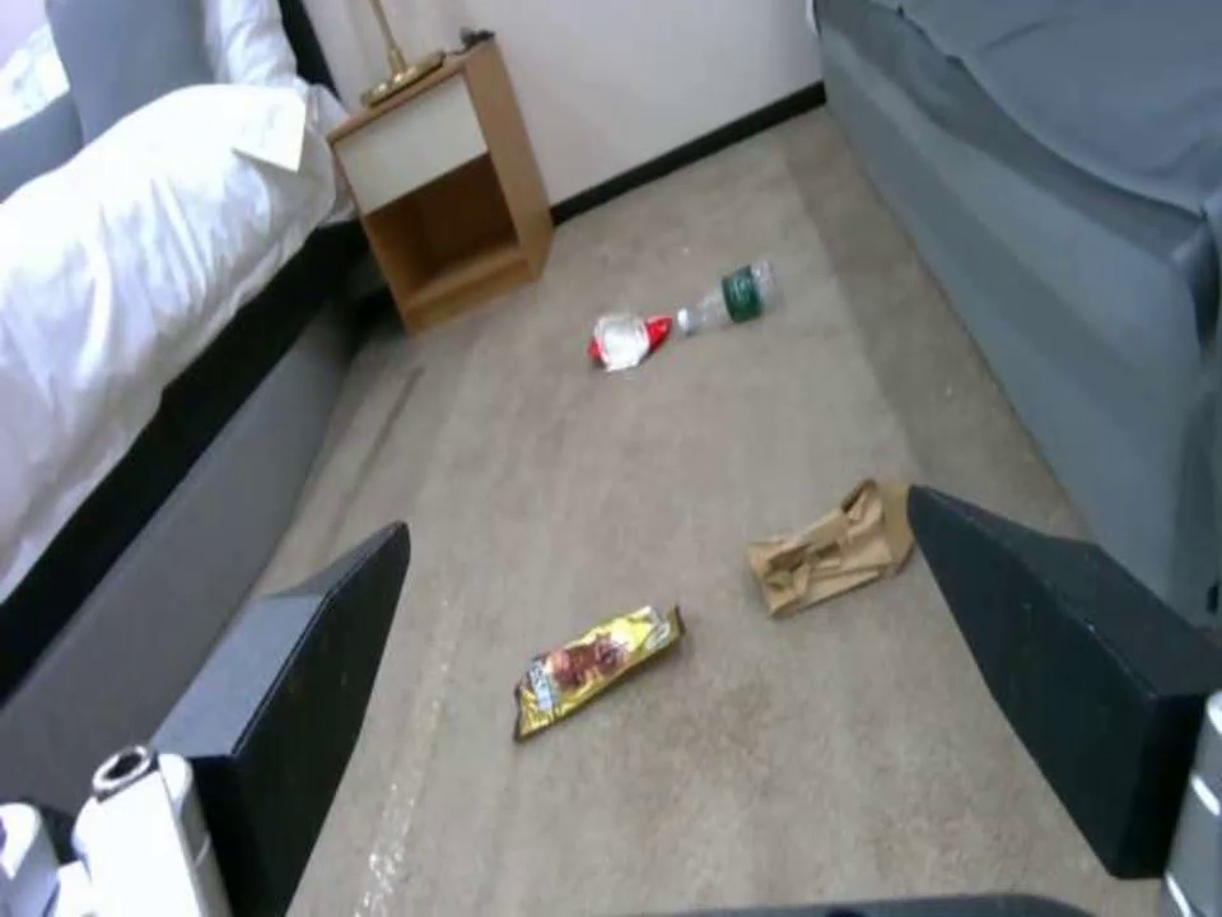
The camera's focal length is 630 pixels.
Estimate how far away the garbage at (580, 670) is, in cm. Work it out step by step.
Actual size ≈ 20.2 cm
Endpoints: (515, 705), (680, 619)
Apparent size = √((680 - 515)² + (705 - 619)²) = 186 px
Distance = focal length × actual size / apparent size = 630 × 20.2 / 186 = 68.4 cm
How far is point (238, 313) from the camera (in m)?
1.30
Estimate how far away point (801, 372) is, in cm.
94.7
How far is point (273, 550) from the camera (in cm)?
122.4
